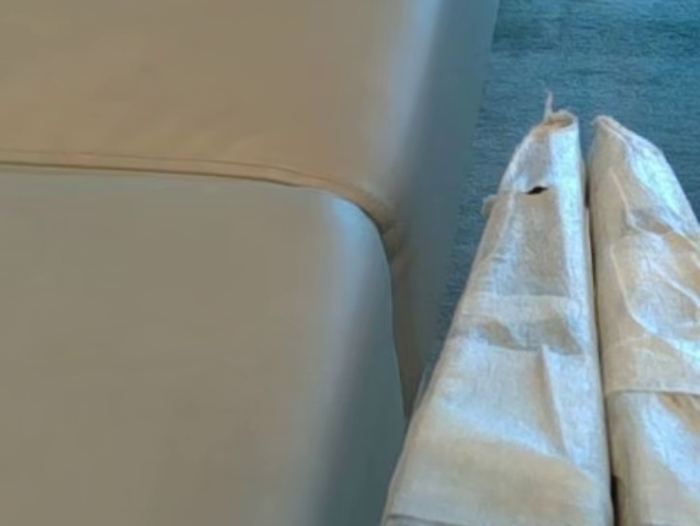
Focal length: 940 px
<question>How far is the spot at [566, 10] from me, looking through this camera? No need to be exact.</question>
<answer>132 cm</answer>
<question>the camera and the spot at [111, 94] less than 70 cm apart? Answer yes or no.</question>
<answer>yes</answer>
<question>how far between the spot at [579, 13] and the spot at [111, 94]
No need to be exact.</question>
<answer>93 cm</answer>
